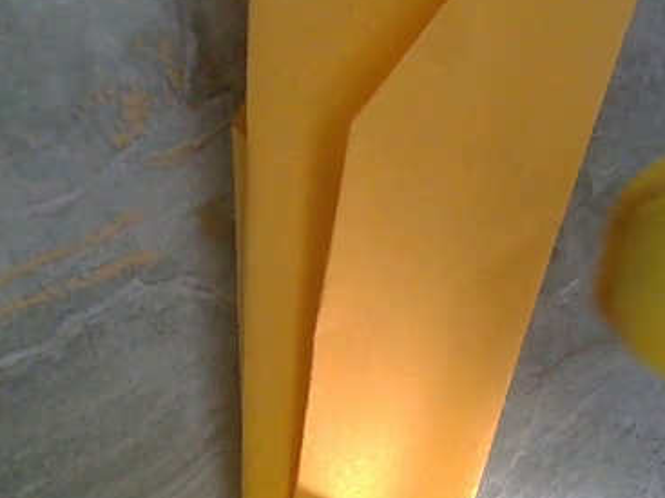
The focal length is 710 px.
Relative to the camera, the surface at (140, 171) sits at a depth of 2.6 in.
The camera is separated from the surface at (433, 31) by 3.2 in.
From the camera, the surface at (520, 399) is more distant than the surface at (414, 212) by 0.9 in.
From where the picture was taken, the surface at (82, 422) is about 2.5 in away.
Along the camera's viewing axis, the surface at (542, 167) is 3.9 in out.
